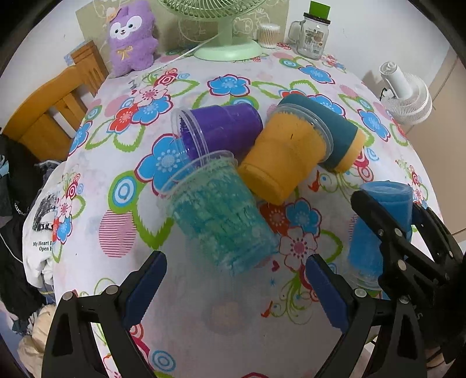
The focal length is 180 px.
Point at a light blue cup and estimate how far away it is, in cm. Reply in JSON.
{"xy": [212, 206], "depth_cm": 11.7}
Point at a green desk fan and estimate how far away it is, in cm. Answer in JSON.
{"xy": [222, 53], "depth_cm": 30.2}
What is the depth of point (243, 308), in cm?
14.7
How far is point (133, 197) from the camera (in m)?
0.188
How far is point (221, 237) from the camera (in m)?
0.118
